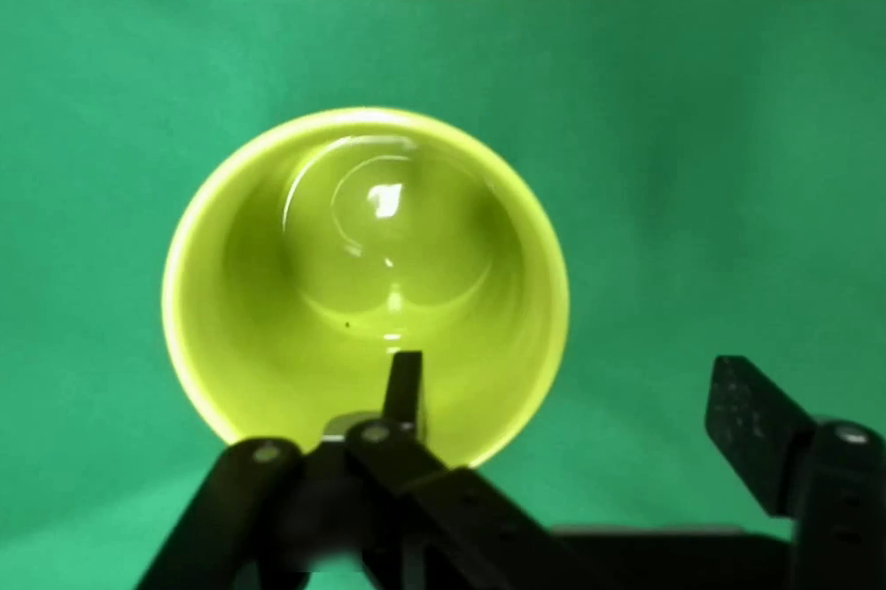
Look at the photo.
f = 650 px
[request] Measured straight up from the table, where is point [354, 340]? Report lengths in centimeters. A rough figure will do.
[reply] Approximately 2 centimetres
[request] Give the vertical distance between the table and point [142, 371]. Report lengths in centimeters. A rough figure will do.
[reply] Approximately 0 centimetres
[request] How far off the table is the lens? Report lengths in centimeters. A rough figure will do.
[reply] Approximately 23 centimetres
